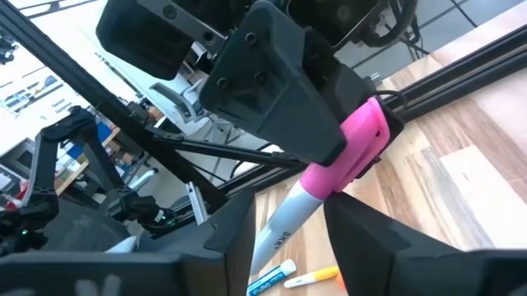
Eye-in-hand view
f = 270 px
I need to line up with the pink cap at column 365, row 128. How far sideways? Roughly 2.3 centimetres right.
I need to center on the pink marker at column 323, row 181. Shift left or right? I'm going with right.
